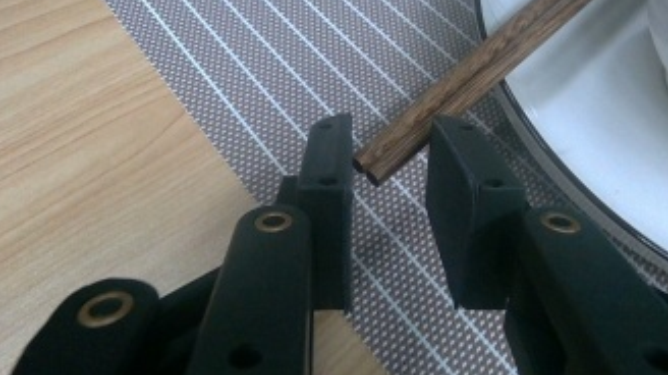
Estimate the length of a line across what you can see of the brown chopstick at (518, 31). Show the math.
Physical span ≈ 1.1 cm
Edges: (509, 20), (535, 50)
Span in the image = √((535 − 509)² + (50 − 20)²) = 40 px
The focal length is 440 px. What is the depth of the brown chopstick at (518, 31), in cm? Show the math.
Distance from the camera = focal length × physical span / span in the image = 440 × 1.1 / 40 = 12.1 cm
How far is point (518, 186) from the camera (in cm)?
7.5
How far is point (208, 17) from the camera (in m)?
0.171
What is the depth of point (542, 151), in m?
0.114
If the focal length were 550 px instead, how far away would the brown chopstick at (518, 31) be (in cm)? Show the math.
Distance from the camera = focal length × physical span / span in the image = 550 × 1.1 / 40 = 15.1 cm
